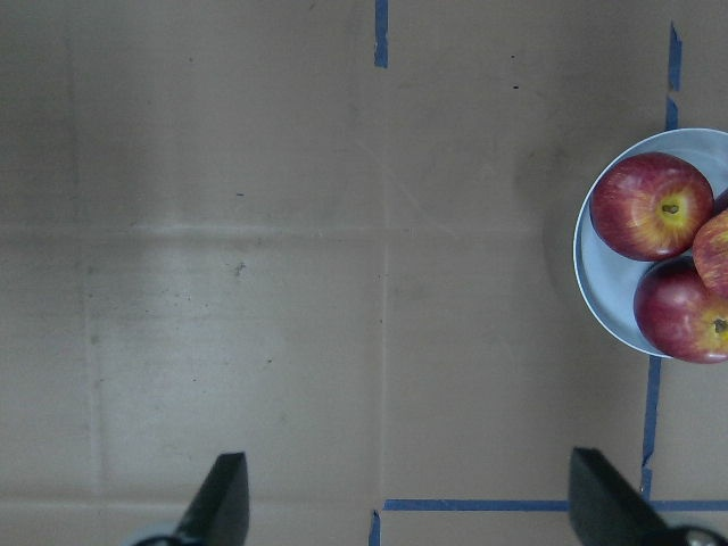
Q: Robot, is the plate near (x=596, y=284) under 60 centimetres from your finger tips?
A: Yes.
